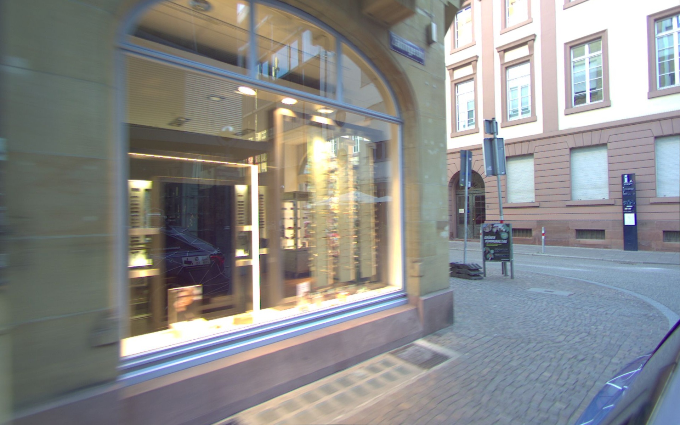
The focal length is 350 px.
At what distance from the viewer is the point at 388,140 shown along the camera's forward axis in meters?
4.69

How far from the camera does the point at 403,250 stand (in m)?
4.36

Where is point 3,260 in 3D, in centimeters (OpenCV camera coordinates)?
(-162, 25, 172)

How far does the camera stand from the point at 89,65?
82.5 inches

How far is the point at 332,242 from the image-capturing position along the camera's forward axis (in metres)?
3.85

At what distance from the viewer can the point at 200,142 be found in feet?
27.4

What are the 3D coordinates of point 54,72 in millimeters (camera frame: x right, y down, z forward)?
(-1567, -727, 1960)

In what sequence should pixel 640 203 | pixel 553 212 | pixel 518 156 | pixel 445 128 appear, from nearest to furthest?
pixel 445 128, pixel 640 203, pixel 553 212, pixel 518 156

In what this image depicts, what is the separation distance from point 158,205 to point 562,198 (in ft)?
54.2

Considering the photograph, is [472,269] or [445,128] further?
[472,269]

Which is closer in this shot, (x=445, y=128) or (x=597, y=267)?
(x=445, y=128)

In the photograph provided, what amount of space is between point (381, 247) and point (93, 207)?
3.32 m

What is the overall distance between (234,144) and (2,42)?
7.14 meters

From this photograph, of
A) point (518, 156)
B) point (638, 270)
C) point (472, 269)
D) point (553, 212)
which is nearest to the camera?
point (472, 269)

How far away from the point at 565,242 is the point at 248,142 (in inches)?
543

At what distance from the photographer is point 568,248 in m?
13.8

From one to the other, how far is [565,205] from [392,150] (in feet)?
45.5

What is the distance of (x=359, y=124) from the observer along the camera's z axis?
168 inches

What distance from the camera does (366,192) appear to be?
14.9ft

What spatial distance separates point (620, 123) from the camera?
44.7ft

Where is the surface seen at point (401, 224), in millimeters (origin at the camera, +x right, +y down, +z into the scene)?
(816, 189, 4360)

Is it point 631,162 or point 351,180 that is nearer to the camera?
point 351,180

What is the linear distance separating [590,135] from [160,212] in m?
16.7
